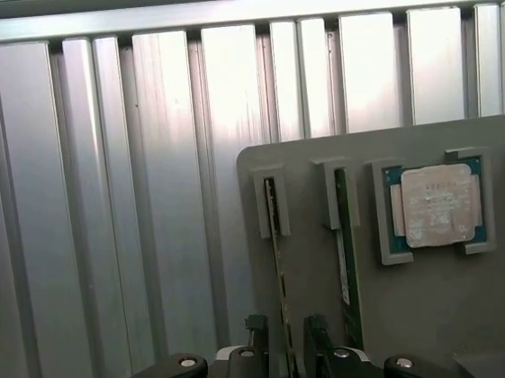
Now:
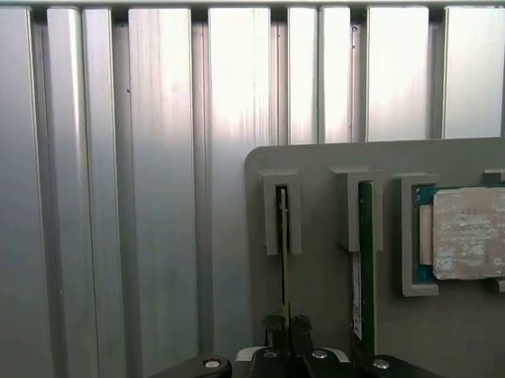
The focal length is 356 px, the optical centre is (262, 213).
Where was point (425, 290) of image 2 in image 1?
[401, 258]
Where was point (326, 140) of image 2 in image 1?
[311, 136]
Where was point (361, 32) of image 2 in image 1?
[335, 38]
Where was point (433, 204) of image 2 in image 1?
[401, 183]
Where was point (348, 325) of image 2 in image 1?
[339, 294]
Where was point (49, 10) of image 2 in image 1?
[63, 42]
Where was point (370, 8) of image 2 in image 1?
[341, 17]
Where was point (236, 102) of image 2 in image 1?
[230, 108]
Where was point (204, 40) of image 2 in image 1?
[199, 56]
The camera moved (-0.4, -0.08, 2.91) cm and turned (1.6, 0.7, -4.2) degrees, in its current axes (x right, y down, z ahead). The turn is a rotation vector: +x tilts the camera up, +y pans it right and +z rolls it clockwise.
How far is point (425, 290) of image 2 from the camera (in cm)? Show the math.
In image 1: (401, 258)
Lens distortion: small
Corrected for the turn = (401, 258) rotated by (-1.6, -0.7, 4.2) degrees = (393, 278)
Parallax in x = 393 - 425 = -32 px
Pixels from centre = 393 - 262 = 131 px
Depth = (focal length * move right - pixels from centre * move ahead) / parallax = (356 * (-0.4) - 131 * 2.91) / (-32) = (-142.4 - 381.21) / (-32) = -523.61 / (-32) = 16.4 cm
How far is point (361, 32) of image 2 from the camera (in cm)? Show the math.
In image 1: (335, 38)
Lens distortion: small
Corrected for the turn = (335, 38) rotated by (-1.6, -0.7, 4.2) degrees = (342, 56)
Parallax in y = 56 - 32 = 24 px
Pixels from centre = 56 - 213 = -157 px
Depth = (focal length * move down - pixels from centre * move ahead) / parallax = (356 * (-0.08) - (-157) * 2.91) / 24 = (-28.48 - (-456.87)) / 24 = 428.39 / 24 = 17.8 cm
